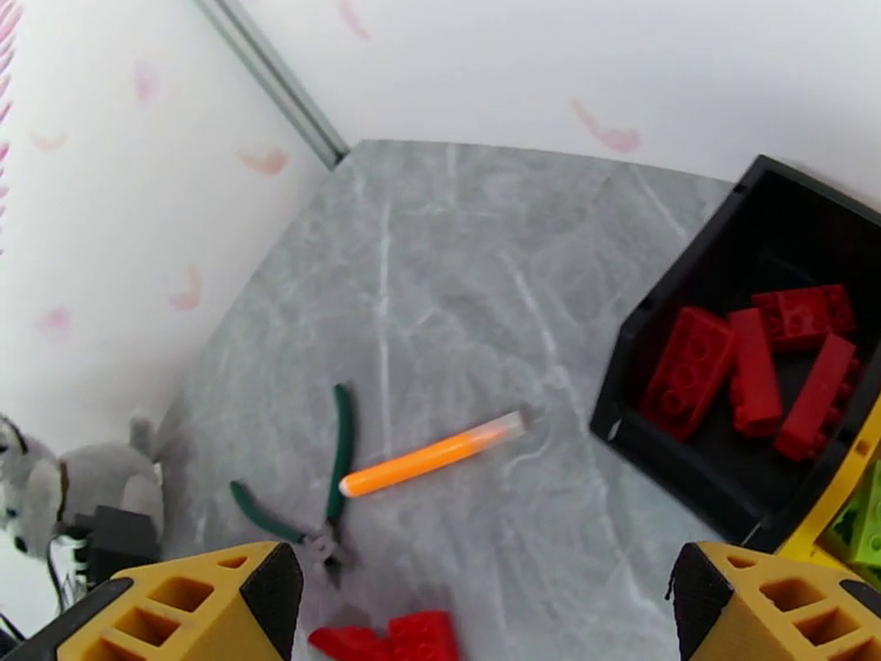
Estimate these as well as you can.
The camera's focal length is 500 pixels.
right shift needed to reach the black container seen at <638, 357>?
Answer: Yes.
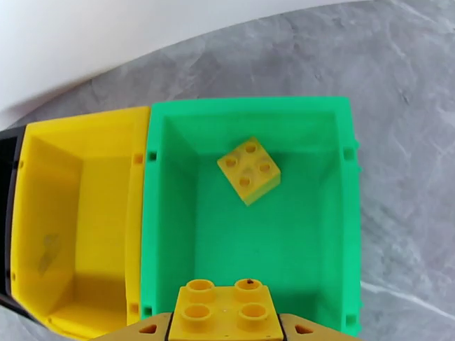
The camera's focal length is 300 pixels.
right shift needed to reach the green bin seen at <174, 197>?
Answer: No.
